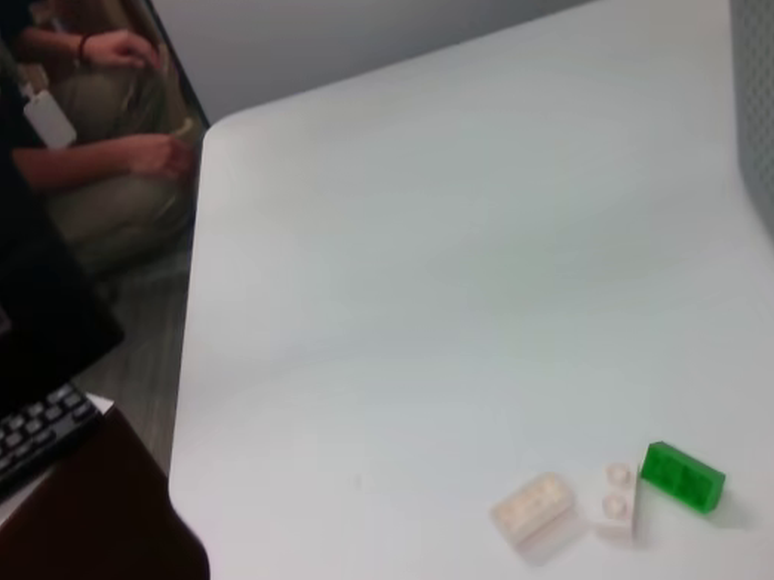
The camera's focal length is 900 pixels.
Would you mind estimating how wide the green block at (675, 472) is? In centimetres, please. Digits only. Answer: 1.7
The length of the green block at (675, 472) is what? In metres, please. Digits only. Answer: 0.034
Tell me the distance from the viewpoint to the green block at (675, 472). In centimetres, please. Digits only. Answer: 36.8
